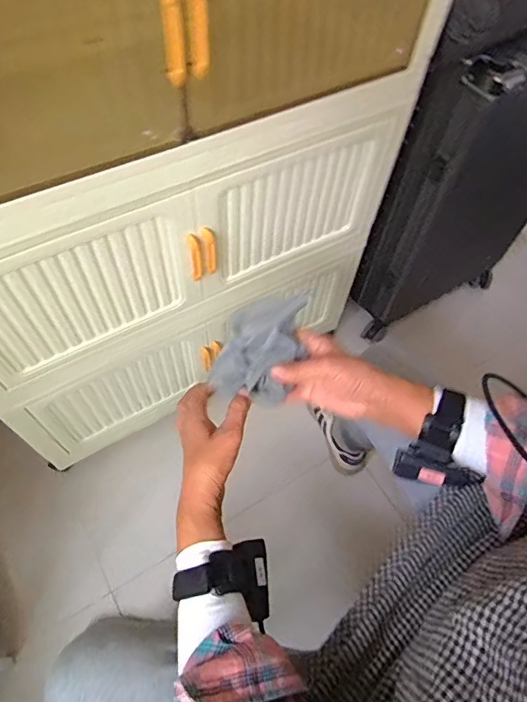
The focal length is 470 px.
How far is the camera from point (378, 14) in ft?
1.78

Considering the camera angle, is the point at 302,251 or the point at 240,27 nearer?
the point at 240,27

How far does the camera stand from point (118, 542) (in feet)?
3.28

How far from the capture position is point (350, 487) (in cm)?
101.7

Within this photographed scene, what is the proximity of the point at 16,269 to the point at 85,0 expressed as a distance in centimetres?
41.6

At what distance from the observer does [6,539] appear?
3.105 feet

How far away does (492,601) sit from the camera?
0.29 m

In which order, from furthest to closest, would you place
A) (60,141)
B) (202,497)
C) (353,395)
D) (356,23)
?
1. (60,141)
2. (356,23)
3. (353,395)
4. (202,497)

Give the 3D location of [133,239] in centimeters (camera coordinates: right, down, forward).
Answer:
(-17.2, -14.8, 61.5)

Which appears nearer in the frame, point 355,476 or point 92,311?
point 92,311

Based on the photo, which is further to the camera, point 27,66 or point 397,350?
point 397,350

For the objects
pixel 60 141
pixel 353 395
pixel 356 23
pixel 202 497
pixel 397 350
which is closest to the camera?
pixel 202 497

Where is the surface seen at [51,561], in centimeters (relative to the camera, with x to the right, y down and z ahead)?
(-43.6, 43.3, 95.6)

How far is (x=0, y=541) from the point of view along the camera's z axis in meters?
0.94

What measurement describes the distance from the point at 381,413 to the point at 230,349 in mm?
171

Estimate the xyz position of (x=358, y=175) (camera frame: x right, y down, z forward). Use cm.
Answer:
(15.9, -29.3, 77.6)

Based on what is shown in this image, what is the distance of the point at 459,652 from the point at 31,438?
29.96 inches

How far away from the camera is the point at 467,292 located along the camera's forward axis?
133.8 cm

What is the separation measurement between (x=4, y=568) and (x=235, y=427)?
0.77m

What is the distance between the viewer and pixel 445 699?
27.7 centimetres

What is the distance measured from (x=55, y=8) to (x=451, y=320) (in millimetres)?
1146

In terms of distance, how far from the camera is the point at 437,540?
0.49m

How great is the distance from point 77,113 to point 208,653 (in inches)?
31.44
